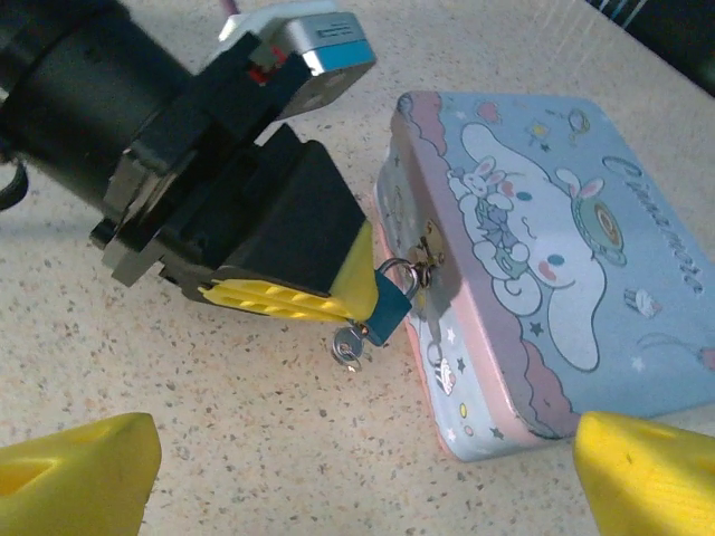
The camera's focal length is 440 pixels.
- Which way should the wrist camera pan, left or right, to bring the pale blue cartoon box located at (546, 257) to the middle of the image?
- right
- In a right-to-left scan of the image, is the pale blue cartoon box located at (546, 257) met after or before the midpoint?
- before
